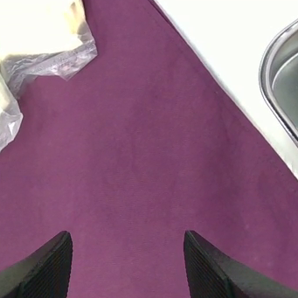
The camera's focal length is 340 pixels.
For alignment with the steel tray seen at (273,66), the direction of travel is right.
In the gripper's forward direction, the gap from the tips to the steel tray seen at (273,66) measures 10.8 cm.
